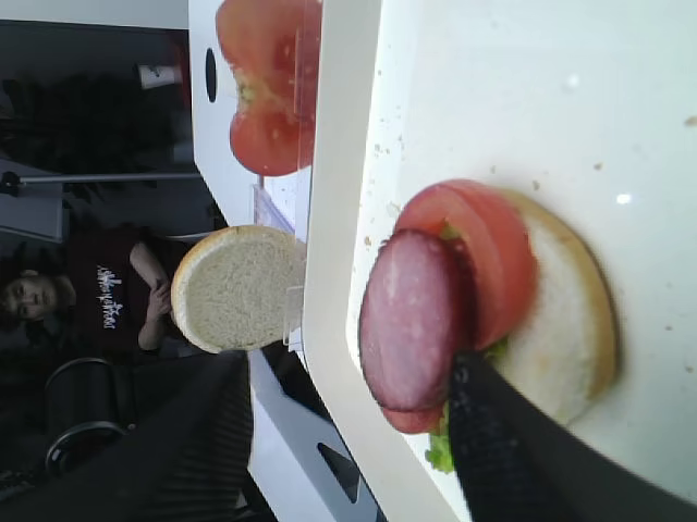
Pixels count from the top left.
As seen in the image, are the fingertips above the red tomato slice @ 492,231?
No.

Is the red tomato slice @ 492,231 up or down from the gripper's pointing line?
To aim directly at the red tomato slice @ 492,231, the end effector must shift, in its own frame, up.

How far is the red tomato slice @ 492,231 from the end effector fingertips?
About 5.7 centimeters from the red tomato slice @ 492,231.

